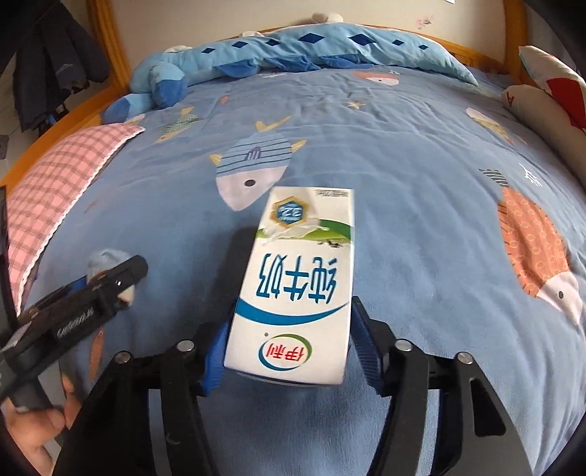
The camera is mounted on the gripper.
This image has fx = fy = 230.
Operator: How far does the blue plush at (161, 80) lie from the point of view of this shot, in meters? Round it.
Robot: 0.49 m.
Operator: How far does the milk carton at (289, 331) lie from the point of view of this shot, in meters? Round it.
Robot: 0.09 m.
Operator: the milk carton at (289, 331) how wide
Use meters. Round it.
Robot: That'd be about 0.05 m.
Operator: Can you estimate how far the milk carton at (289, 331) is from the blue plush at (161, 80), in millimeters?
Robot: About 824 mm, straight-line.
